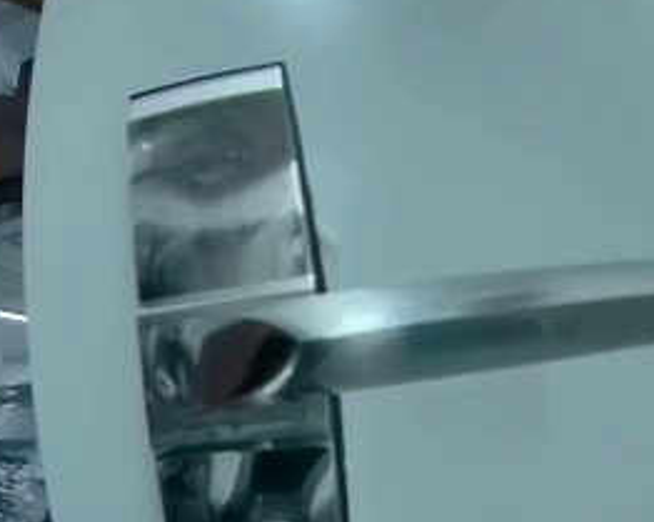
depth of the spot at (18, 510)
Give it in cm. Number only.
43.9
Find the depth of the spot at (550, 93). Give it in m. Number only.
0.160
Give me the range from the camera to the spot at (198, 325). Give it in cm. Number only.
11.6
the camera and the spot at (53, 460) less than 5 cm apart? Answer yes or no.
no
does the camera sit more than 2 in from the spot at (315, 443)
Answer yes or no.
yes
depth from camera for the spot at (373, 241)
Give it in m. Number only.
0.134
